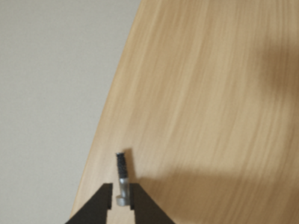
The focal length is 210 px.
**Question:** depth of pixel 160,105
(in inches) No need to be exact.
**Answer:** I'd say 6 inches.

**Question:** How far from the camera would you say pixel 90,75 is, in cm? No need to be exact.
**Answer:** Estimated at 91 centimeters.

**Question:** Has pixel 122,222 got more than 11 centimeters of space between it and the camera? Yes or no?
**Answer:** yes

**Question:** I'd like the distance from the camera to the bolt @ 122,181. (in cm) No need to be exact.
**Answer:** It's about 14 centimeters away.

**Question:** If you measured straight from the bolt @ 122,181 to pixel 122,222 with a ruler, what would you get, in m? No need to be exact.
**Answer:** Around 0.04 meters.

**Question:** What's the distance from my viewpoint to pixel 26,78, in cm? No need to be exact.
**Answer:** I'd estimate 99 centimeters.

